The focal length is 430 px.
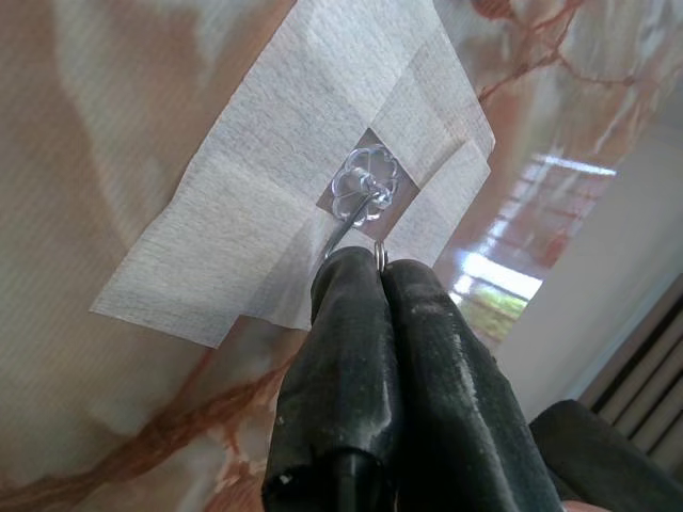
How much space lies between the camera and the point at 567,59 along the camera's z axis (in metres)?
0.165

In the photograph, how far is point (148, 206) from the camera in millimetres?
82

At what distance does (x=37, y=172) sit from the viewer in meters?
0.069

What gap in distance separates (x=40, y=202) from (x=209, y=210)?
3.0 centimetres

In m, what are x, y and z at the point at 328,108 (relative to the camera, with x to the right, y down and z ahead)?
(-0.003, -0.031, 0.097)

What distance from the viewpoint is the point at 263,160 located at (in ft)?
0.305

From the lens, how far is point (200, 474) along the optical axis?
133 mm

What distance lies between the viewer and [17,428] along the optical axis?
0.282 ft

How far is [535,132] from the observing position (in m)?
0.174

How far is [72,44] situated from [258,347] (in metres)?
0.083

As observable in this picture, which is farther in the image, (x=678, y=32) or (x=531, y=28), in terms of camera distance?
(x=678, y=32)

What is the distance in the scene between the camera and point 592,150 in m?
0.234

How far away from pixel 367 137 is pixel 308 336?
58 millimetres

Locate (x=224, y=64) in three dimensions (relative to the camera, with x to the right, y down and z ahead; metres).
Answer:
(-0.021, -0.034, 0.079)

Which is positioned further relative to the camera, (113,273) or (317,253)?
(317,253)

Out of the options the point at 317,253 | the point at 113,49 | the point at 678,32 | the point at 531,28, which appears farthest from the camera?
the point at 678,32

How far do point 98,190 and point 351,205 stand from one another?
62 millimetres

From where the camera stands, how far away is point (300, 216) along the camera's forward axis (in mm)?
107

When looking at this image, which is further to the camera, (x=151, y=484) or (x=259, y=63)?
(x=151, y=484)

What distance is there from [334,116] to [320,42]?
1.7 cm

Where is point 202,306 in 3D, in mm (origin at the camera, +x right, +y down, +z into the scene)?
(-32, 14, 101)

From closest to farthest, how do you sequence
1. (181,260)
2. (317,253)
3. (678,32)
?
(181,260), (317,253), (678,32)

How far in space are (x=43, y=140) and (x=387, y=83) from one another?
2.89 inches
